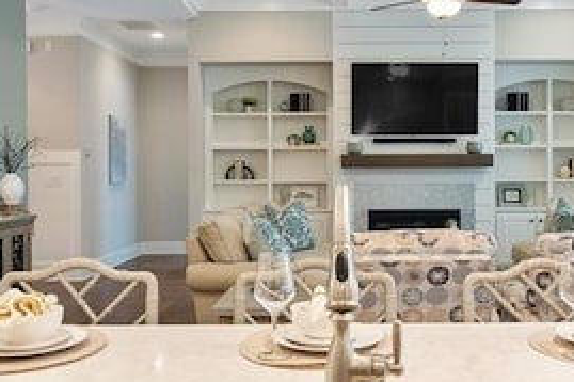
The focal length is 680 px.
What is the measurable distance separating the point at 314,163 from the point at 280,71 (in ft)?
3.61

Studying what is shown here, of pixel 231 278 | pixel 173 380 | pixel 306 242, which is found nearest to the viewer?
pixel 173 380

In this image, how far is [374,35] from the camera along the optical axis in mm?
6799

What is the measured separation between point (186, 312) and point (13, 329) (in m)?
4.52

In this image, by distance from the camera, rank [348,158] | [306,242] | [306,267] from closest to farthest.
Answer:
[306,267], [306,242], [348,158]

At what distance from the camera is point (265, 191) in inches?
301

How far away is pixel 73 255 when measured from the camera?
7.44 meters

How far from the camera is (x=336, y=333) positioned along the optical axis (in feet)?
3.21

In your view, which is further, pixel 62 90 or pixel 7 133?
pixel 62 90

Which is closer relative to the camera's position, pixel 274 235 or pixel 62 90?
pixel 274 235

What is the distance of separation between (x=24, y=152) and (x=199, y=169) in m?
2.23

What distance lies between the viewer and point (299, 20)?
7001mm

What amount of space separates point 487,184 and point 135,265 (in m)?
4.31

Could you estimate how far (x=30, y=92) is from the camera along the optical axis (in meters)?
7.49

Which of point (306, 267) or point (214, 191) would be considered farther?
point (214, 191)

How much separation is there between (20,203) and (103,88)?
3317 mm

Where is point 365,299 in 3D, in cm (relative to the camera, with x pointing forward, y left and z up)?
(337, -40, -54)

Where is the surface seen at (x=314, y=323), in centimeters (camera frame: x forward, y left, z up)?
(134, -6, -26)

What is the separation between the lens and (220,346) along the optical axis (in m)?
1.43

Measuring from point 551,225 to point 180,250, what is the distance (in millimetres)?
5239

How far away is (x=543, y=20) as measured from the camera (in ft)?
22.9

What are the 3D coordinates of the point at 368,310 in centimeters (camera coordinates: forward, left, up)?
(332, -41, -59)

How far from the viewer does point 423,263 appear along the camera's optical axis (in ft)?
10.7
